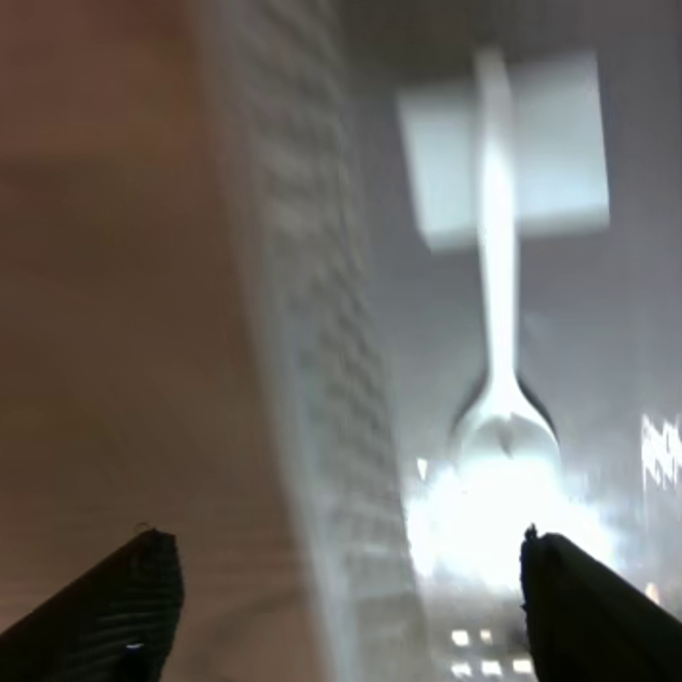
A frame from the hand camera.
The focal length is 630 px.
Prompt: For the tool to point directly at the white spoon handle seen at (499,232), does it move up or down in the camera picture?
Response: Go up to aim at the white spoon handle seen at (499,232).

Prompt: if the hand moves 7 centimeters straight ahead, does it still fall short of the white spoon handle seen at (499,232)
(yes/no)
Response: yes

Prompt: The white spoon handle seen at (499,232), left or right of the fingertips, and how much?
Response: 5.1 centimeters to the right or so.

